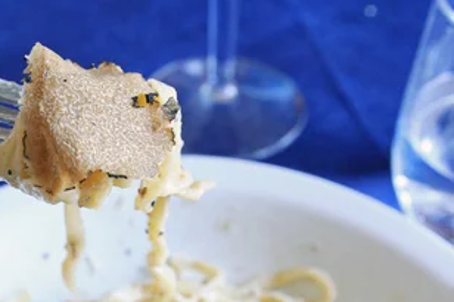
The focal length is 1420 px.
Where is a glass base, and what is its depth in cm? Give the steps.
Position in the image: (236, 109)
Endpoints: (154, 74), (304, 124)
Size in pixels = sqrt((304 - 154)^2 + (124 - 74)^2) = 158 px
Real size ≈ 6.8 cm
Distance = focal length * real size / size in pixels = 1420 * 6.8 / 158 = 61.1 cm
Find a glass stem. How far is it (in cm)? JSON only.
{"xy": [223, 24], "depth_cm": 63.7}
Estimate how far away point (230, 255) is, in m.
0.535
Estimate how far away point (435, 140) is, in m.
0.552
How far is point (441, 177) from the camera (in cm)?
53.6
